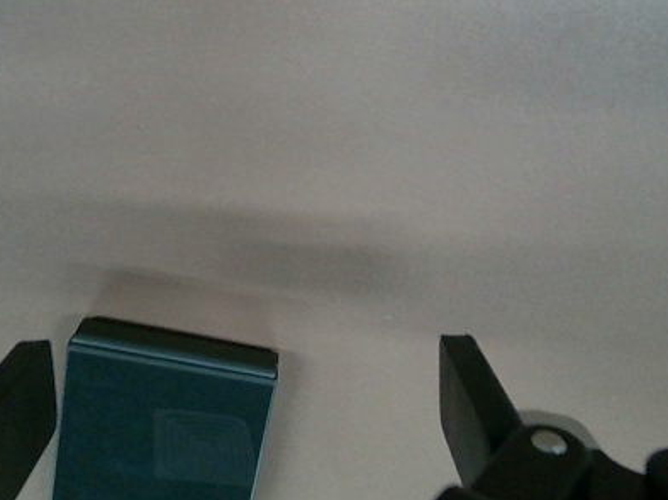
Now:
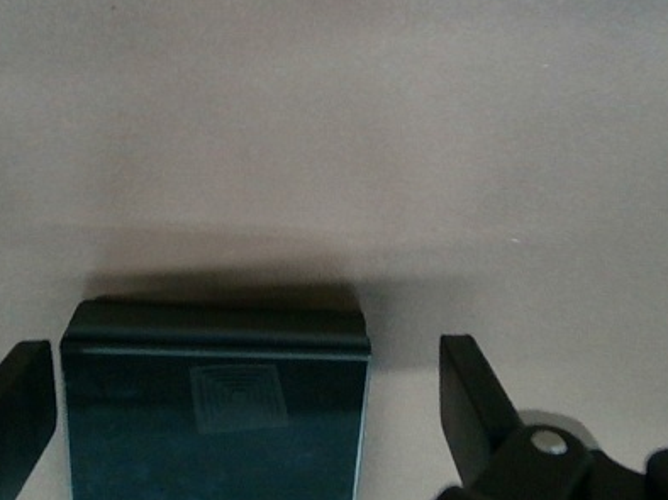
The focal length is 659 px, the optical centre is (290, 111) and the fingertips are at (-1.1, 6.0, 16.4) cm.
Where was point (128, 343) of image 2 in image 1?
[122, 352]
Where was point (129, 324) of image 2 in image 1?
[124, 339]
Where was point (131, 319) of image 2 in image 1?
[126, 335]
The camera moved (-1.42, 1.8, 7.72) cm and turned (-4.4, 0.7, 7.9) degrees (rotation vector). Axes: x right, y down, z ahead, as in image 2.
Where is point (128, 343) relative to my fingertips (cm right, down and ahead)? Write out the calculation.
Match in image 1: (122, 352)
Lens distortion: small
Without the rotation = (122, 352) rotated by (4.4, -0.7, -7.9) degrees = (148, 317)
Disparity in y = 317 − 343 = -26 px
Pixels from centre = 317 − 111 = 206 px
Depth = (focal length × move down − pixels from centre × move ahead) ÷ disparity = (659 × 1.8 − 206 × 7.72) ÷ (-26) = (1186.2 − 1590.32) ÷ (-26) = -404.12 ÷ (-26) = 15.5 cm
Right of the camera = (x − centre x) × depth ÷ focal length = (128 − 290) × 15.5 ÷ 659 = -3.8 cm
Down from the camera = (y − centre y) × depth ÷ focal length = (343 − 111) × 15.5 ÷ 659 = 5.5 cm
From the fingertips = (right, down, depth) − fingertips = (-3.8, 5.5, 15.5) − (-1.1, 6.0, 16.4) = (-2.7, -0.5, -0.9) cm
Would closing now pinch that exact spot? maybe
